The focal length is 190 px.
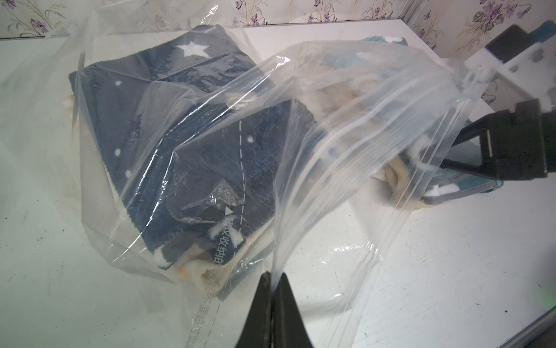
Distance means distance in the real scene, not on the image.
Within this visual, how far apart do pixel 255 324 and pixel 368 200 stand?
0.299 m

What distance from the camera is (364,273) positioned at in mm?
270

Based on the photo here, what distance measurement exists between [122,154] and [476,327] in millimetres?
496

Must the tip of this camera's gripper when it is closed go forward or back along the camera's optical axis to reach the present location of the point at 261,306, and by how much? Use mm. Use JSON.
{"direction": "back", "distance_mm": 24}

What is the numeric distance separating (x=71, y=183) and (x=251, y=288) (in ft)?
0.912

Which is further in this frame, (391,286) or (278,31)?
(278,31)

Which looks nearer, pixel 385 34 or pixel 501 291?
pixel 501 291

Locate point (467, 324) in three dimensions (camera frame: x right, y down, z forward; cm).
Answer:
(25.7, 19.0, 25.9)

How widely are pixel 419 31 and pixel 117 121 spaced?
89.3cm

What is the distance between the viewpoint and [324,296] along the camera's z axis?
0.251m

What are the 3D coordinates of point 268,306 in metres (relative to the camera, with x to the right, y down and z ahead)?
(-0.003, 0.048, 0.074)

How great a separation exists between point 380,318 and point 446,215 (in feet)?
0.668

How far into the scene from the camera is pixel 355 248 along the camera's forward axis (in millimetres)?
282

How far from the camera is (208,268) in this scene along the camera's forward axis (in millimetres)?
190

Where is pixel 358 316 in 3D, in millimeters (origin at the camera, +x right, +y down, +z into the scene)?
(105, 172, 246)

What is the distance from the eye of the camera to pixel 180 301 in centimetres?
22.7

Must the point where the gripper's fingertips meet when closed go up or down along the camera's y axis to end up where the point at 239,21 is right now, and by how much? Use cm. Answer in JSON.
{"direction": "up", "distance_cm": 42.5}

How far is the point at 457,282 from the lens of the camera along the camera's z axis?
0.922 ft

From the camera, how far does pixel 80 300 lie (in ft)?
0.712

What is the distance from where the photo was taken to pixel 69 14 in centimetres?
39.9

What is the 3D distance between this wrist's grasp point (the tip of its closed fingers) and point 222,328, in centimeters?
18.2

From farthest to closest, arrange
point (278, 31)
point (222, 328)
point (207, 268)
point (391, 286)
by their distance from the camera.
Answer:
point (278, 31)
point (391, 286)
point (222, 328)
point (207, 268)

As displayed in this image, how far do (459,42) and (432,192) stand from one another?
1.871 ft

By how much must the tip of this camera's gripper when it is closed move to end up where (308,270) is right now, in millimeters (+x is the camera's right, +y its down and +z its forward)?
(45, 73, 166)

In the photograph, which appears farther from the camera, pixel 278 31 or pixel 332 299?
pixel 278 31

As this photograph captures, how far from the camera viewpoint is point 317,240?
0.280 m

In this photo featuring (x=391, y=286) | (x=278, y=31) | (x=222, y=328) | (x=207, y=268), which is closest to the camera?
(x=207, y=268)
